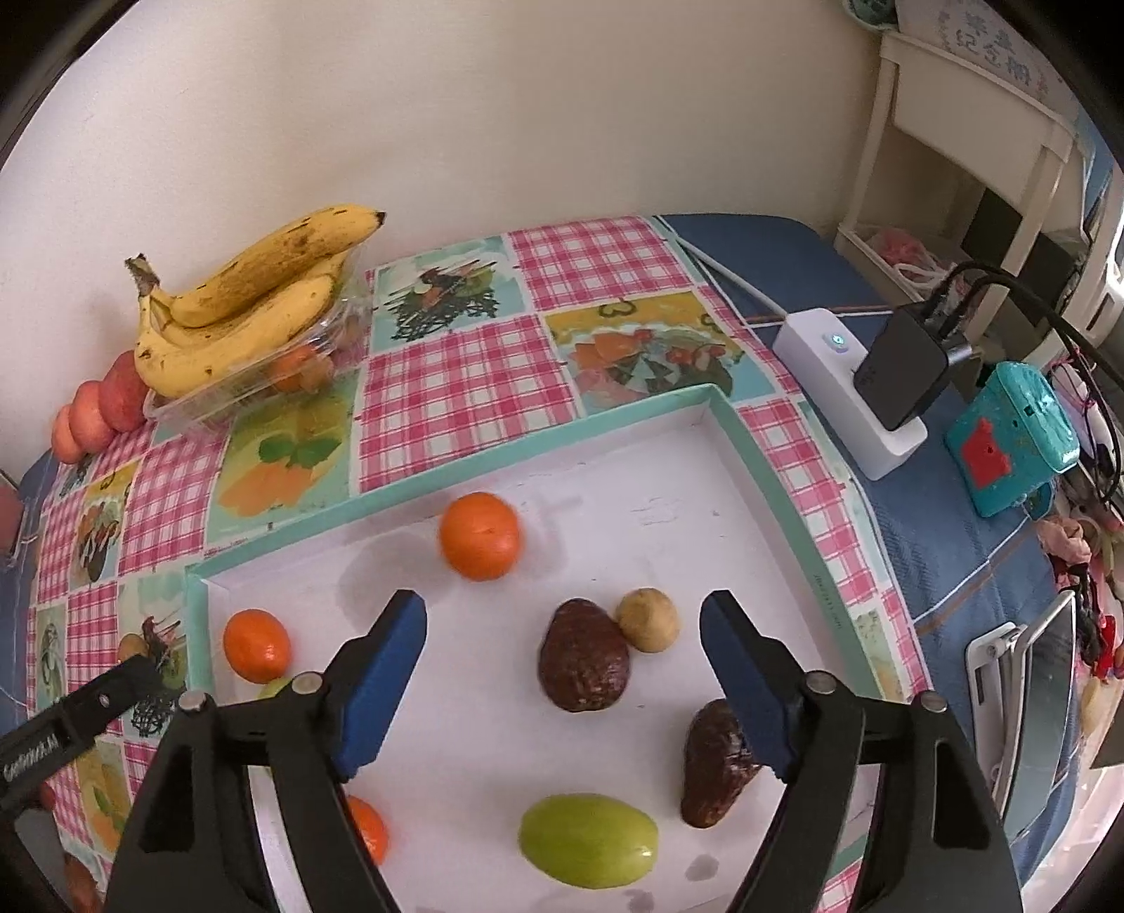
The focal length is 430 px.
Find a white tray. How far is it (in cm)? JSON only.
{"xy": [665, 496], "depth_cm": 19.8}
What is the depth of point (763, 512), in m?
0.18
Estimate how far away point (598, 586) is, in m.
0.18
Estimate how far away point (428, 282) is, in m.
0.31
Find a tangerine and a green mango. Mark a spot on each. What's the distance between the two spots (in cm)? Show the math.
Tangerine: at (482, 537), depth ≈ 16.6 cm
Green mango: at (583, 838), depth ≈ 10.7 cm
Gap in the image plane ≈ 10.3 cm
Depth gap = 16.6 − 10.7 = 5.9 cm
Total distance = √(gap in the image plane² + depth gap²) = √(10.3² + 5.9²) = 11.9 cm
